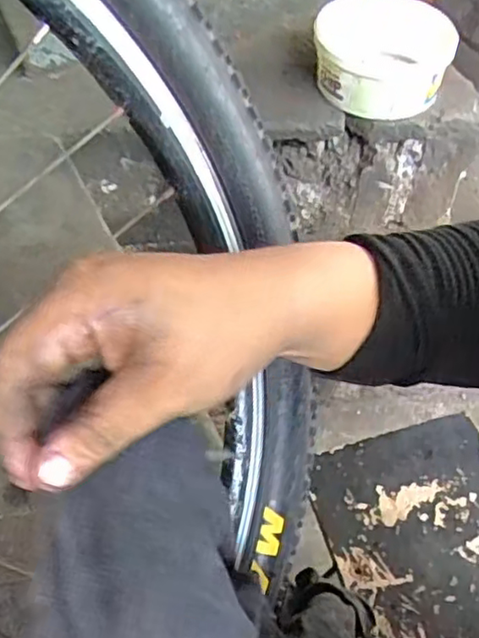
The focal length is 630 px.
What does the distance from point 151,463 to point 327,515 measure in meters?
0.65

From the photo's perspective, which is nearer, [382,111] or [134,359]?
[134,359]

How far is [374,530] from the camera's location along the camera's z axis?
2.691ft

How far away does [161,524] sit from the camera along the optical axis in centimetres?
23.7

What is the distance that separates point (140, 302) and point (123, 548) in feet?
0.30

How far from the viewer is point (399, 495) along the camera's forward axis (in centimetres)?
85.2

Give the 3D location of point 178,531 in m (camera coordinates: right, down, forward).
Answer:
(-0.023, 0.081, 0.239)

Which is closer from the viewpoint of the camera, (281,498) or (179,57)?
(179,57)

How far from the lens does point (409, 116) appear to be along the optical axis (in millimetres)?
895

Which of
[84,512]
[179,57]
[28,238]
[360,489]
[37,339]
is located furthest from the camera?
[360,489]

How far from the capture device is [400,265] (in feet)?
0.91

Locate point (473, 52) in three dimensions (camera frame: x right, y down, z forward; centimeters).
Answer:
(71.6, -81.1, 195.4)

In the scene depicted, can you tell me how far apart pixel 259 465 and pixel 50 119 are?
2.157 ft

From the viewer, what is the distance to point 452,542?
809 mm

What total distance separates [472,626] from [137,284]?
2.399 feet

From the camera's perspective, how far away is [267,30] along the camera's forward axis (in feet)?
3.43

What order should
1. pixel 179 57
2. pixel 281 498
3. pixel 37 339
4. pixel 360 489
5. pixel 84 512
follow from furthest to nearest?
pixel 360 489, pixel 281 498, pixel 179 57, pixel 84 512, pixel 37 339

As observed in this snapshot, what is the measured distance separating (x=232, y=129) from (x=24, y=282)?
1.471ft

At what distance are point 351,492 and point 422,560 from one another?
0.13 meters

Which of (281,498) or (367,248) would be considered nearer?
(367,248)

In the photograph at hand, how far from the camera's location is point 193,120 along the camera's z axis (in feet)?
1.21

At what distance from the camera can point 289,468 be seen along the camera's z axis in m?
0.43

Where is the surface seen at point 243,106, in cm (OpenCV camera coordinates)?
(0.3, -12.2, 37.5)
